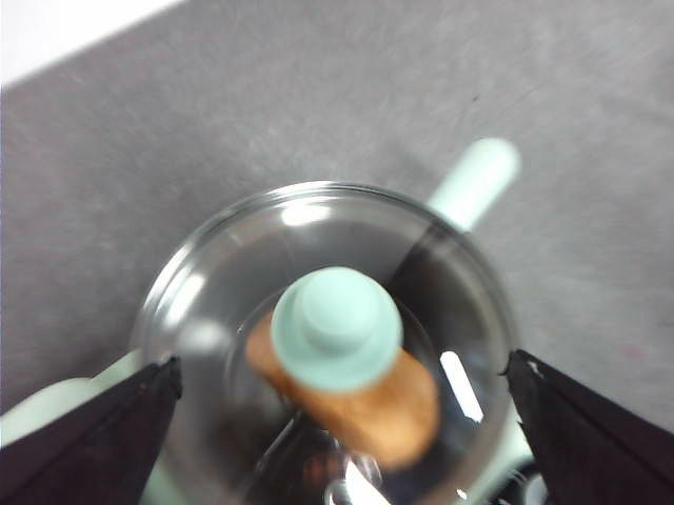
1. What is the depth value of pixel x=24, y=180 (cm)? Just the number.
39.6
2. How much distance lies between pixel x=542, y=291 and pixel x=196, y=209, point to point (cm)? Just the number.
28.3
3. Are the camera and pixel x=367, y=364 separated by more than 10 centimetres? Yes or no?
Yes
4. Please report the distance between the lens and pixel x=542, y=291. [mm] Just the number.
373
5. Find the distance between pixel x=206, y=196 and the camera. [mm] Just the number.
397
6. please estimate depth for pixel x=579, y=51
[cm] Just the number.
49.8
